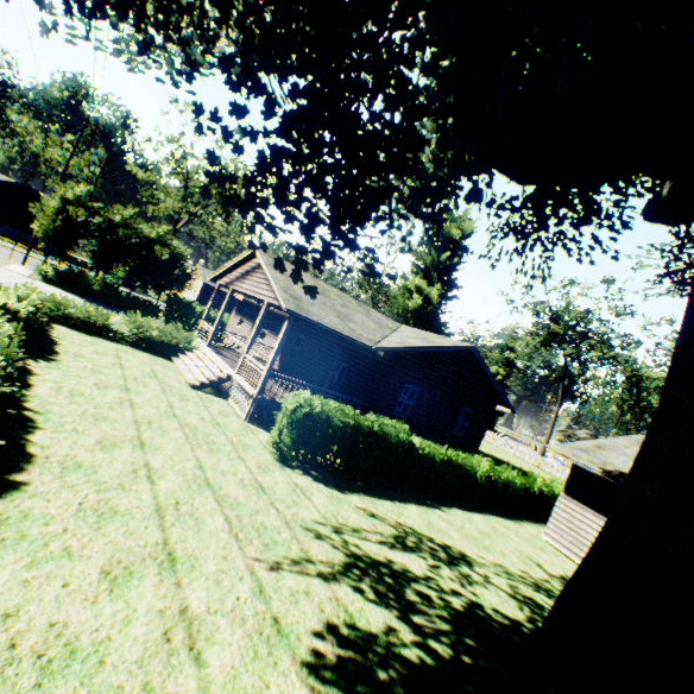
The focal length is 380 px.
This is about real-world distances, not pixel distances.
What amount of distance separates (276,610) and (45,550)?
3.29 meters

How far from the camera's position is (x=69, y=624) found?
14.2ft

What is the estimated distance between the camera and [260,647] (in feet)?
16.7

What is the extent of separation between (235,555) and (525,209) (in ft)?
38.1

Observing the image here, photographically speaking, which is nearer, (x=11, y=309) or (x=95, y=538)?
(x=95, y=538)

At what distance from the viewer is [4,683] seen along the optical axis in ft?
11.6

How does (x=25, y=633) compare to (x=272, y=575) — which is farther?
(x=272, y=575)

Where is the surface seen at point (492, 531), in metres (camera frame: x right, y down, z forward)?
(5.35, 6.78, 14.03)

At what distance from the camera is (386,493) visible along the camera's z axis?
43.2 ft

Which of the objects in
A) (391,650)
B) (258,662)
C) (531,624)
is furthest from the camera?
(531,624)

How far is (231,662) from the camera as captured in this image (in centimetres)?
469

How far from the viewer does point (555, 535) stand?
15.5 m

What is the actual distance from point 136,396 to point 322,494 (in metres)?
6.65

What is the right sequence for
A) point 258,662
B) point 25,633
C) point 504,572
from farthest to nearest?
point 504,572, point 258,662, point 25,633

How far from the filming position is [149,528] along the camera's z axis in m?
6.40

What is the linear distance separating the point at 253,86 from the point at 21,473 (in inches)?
276

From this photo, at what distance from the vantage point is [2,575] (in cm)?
453

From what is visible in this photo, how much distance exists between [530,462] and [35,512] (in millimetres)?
48350

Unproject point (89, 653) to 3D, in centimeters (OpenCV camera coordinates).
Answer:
(-274, 326, 411)

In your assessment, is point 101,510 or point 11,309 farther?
point 11,309

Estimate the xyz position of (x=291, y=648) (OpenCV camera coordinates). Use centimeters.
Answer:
(-76, 413, 528)

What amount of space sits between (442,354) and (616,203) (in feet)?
32.1

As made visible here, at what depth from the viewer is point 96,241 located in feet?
89.5
